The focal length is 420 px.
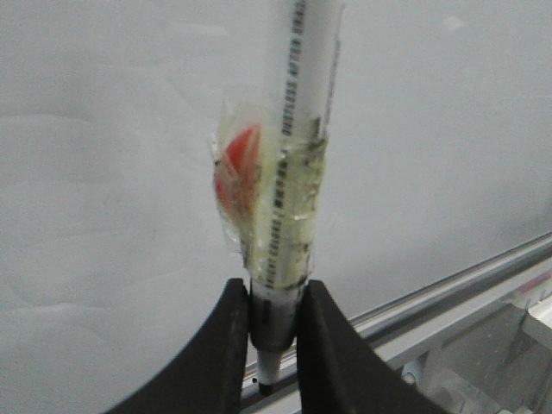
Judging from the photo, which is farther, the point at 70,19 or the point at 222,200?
the point at 70,19

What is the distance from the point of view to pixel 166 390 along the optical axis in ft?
0.215

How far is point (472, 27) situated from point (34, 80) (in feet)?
0.710

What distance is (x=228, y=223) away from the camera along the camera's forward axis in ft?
0.362

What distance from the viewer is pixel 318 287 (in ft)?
0.352

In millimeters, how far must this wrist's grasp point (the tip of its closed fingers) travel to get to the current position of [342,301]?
165

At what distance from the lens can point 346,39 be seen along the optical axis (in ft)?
0.633

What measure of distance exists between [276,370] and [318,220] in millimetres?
121

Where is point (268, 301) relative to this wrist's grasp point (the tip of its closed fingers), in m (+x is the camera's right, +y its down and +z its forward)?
(-0.002, -0.006, -0.013)

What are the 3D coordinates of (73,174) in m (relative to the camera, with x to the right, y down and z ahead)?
(-0.071, -0.005, 0.150)

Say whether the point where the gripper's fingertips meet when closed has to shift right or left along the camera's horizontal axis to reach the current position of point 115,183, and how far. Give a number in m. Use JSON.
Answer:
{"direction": "left", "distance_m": 0.060}

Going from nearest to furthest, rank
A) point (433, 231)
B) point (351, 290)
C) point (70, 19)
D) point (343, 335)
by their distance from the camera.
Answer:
point (343, 335) < point (70, 19) < point (351, 290) < point (433, 231)

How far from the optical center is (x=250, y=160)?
0.320ft

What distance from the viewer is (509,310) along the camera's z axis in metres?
0.486

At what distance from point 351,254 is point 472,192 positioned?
0.374ft

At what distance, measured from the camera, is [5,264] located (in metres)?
0.149

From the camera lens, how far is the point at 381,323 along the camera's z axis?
0.306 metres

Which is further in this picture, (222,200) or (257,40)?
(257,40)

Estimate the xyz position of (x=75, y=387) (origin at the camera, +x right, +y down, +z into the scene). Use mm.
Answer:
(-86, 85, 184)

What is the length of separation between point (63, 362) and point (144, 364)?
0.036m

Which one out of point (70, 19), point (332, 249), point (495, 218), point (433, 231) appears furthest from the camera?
point (495, 218)

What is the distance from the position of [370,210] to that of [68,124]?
0.168 meters

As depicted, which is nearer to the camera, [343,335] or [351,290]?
[343,335]

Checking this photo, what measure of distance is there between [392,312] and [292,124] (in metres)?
0.260

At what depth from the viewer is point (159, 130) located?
161mm

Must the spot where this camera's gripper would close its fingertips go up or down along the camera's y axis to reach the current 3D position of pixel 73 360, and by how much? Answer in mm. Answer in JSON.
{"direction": "down", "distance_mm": 37}

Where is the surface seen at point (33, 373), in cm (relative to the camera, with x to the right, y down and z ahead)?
(-9.7, 7.3, 17.0)
